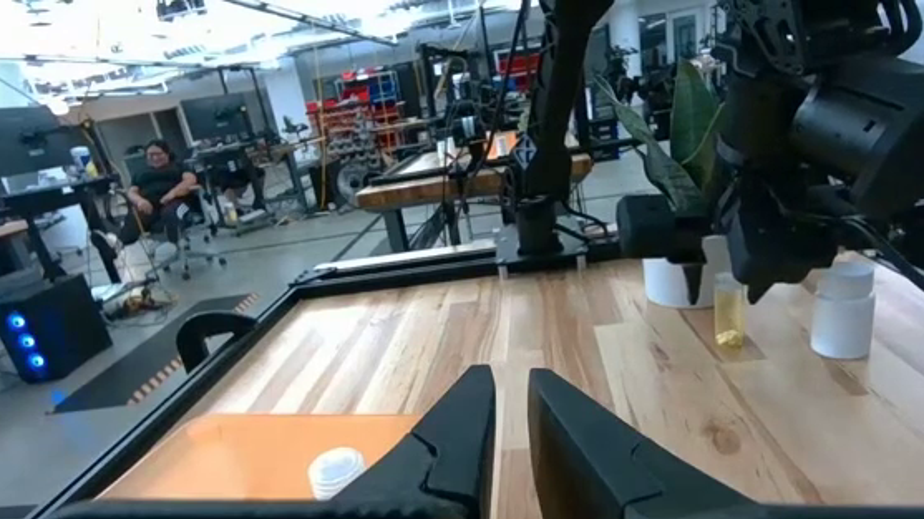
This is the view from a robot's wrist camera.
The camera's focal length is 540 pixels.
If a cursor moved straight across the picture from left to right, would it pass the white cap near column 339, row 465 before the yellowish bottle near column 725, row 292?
yes
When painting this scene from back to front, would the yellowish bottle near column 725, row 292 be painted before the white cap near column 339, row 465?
yes
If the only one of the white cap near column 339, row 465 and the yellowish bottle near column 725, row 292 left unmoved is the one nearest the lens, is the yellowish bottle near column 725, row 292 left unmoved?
no
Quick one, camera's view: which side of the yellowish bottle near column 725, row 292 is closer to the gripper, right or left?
left
